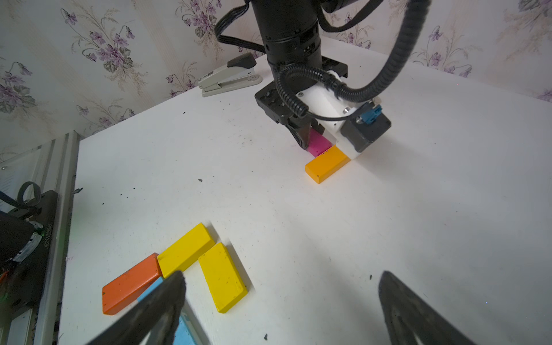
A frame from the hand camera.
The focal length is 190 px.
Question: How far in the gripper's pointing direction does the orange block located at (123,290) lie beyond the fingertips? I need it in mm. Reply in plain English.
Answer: Depth-wise, along the approach, the orange block located at (123,290) lies in front of the fingers by 71 mm.

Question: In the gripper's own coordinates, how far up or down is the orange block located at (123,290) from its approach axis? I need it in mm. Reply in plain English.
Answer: The gripper's vertical error to the orange block located at (123,290), expressed in its own frame, is 115 mm down.

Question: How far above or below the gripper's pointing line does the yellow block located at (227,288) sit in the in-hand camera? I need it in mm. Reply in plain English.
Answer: From the hand camera's perspective, the yellow block located at (227,288) is offset from the gripper centerline by 99 mm down.

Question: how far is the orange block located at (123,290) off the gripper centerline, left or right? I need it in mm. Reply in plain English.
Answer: Compared with the fingertips, the orange block located at (123,290) sits off to the side by 169 mm to the left.

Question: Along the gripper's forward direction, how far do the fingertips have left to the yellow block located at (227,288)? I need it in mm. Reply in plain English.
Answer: The along-axis distance from the fingertips to the yellow block located at (227,288) works out to 63 mm.

